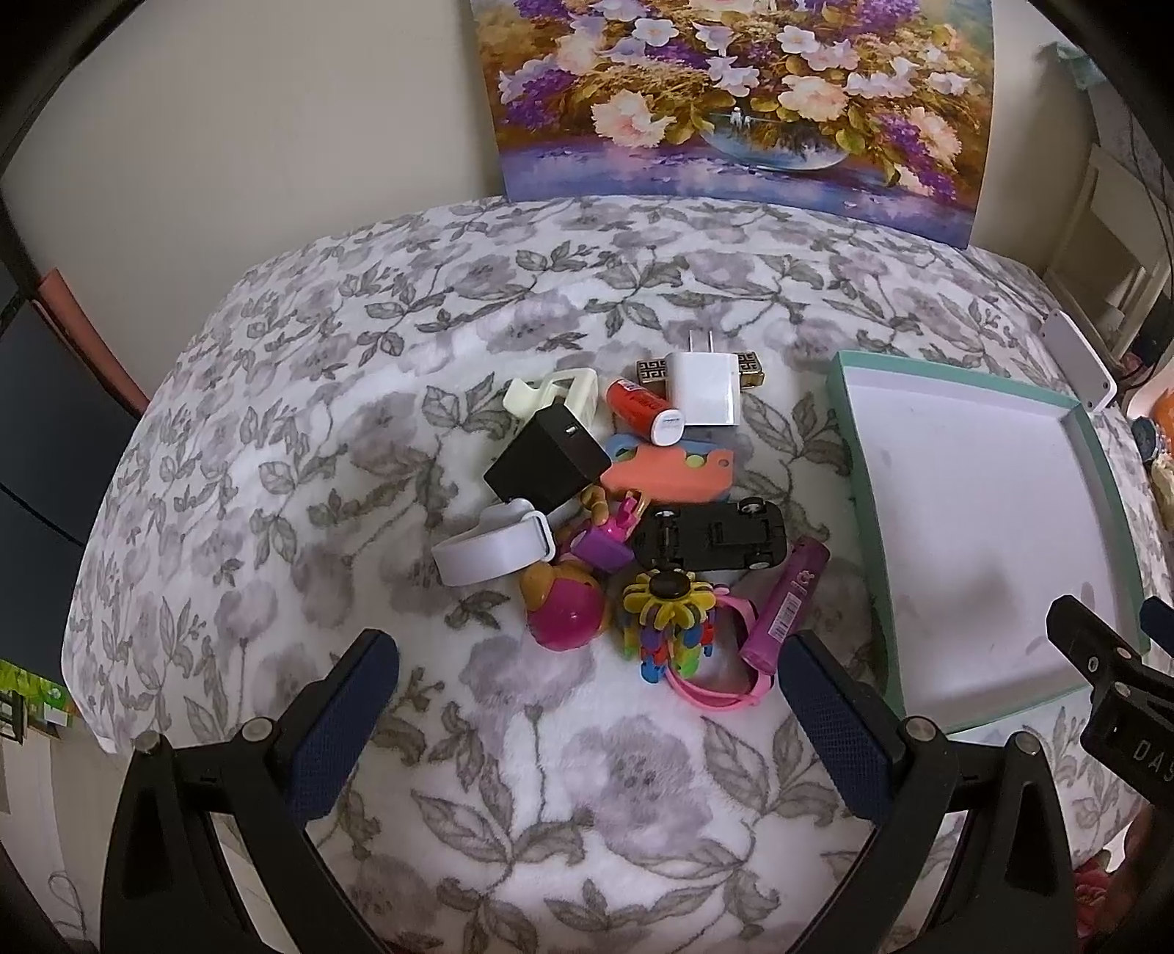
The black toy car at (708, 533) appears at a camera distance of 212 millimeters.
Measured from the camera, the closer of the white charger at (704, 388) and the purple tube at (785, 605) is the purple tube.
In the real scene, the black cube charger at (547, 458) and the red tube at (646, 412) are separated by 59 millimeters, point to point.
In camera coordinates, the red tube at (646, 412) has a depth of 229 millimeters.
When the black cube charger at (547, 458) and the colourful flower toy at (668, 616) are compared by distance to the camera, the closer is the colourful flower toy.
